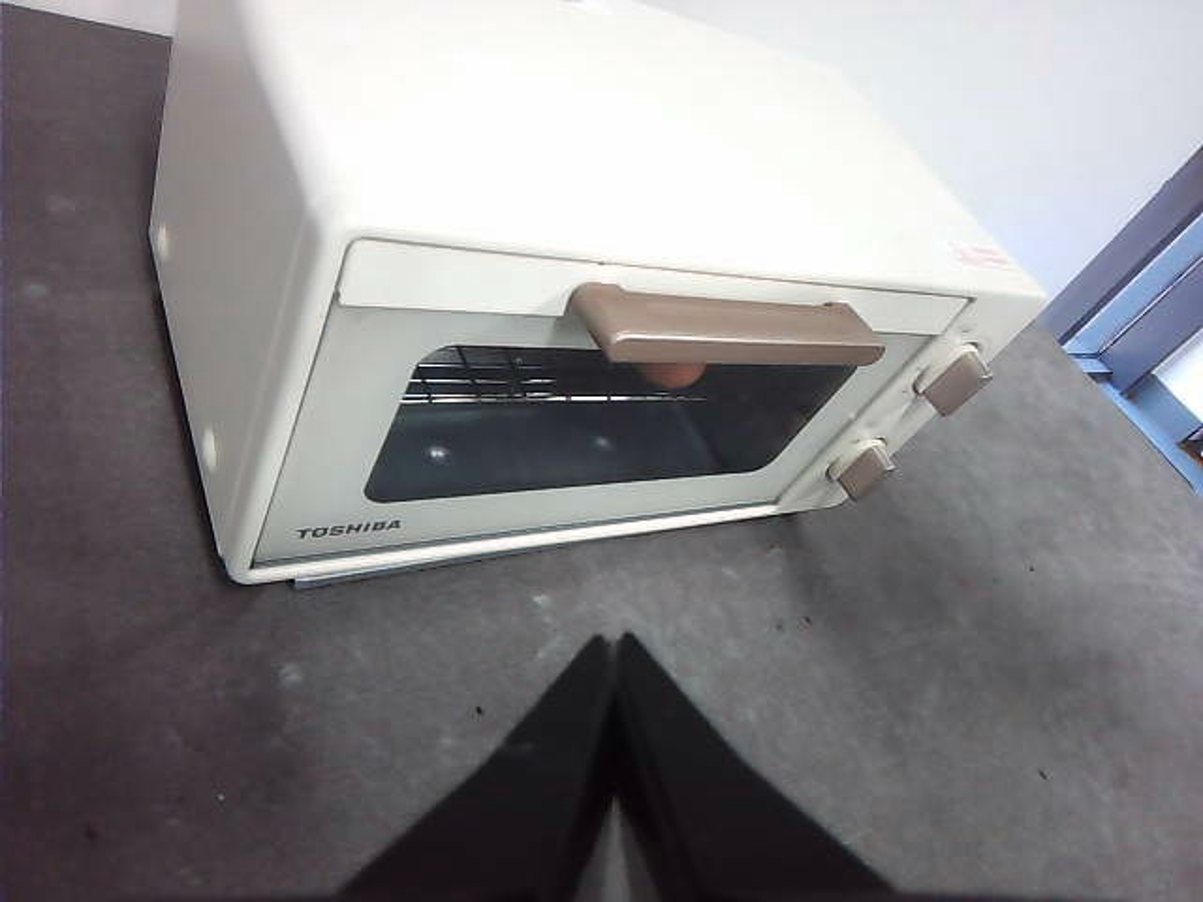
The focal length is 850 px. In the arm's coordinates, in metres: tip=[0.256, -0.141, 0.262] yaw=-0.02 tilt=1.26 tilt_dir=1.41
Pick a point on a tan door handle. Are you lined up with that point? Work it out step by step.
Tan door handle: pixel (732, 329)
Going straight down, the gripper lands: below the image
Error right in the image ≈ 0.057 m
Error up in the image ≈ 0.175 m
Image right, in the arm's axes = (cos(yaw), sin(yaw)) = (cos(-0.02), sin(-0.02)) = (1.000, -0.020)
Image up, in the arm's axes = (-sin(yaw), cos(yaw)) = (0.020, 1.000)
Move = error right * image right + error up * image up = 0.057 * (1.000, -0.020) + 0.175 * (0.020, 1.000) = (0.060, 0.174) m
New position = tip + move = (0.256, -0.141) + (0.060, 0.174) = (0.316, 0.033) m
Distance to move = sqrt(0.060^2 + 0.174^2) = 0.184 m
Lined up (within 0.02 m)? 0.184 >= 0.02, so no
